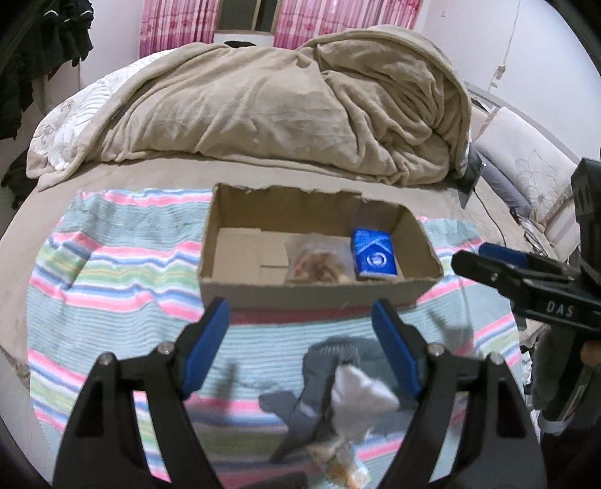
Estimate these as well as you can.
[request] Estimate the camera's range to the striped cloth at (124,271).
[reply] 22.0 centimeters
[request] Estimate the camera's range to the spot at (447,195).
[reply] 60.5 centimeters
[request] Estimate the camera's range to the cardboard box at (422,240).
[reply] 26.3 centimeters
[request] Estimate the camera's range to the spot at (364,360).
[reply] 18.3 centimeters
[request] Estimate the camera's range to the spot at (328,388).
[reply] 16.0 centimeters
[request] Estimate the camera's range to the spot at (165,123).
[reply] 35.4 centimeters
[request] Camera distance of the spot at (171,192)?
[reply] 29.3 centimeters
[request] depth of the spot at (462,297)
[reply] 27.9 centimeters
